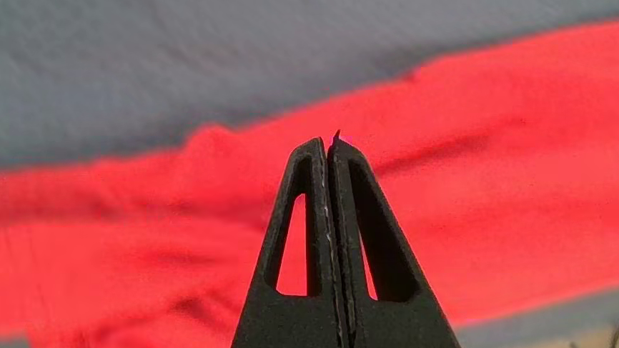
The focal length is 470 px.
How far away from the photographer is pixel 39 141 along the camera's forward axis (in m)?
0.18

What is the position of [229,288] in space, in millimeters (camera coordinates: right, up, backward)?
(-33, -47, -189)

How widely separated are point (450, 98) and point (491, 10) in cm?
6.3

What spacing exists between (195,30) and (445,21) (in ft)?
0.42

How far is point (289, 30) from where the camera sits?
0.22 meters

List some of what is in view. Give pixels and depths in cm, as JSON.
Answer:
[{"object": "garment", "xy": [541, 158], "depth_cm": 24.8}]

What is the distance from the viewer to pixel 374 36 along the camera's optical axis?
232mm

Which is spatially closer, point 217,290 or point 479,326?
point 217,290

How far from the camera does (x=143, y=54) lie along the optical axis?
198mm

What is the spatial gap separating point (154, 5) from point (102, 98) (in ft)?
0.15

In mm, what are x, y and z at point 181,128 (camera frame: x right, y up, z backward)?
(-57, 20, -204)

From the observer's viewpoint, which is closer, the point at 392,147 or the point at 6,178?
the point at 6,178

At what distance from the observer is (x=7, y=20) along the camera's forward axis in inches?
7.12

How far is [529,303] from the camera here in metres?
0.26

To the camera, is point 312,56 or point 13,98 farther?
point 312,56

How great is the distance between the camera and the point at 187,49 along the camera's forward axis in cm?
20.4

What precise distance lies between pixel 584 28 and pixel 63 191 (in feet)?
0.90

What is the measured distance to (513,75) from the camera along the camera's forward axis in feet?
0.80
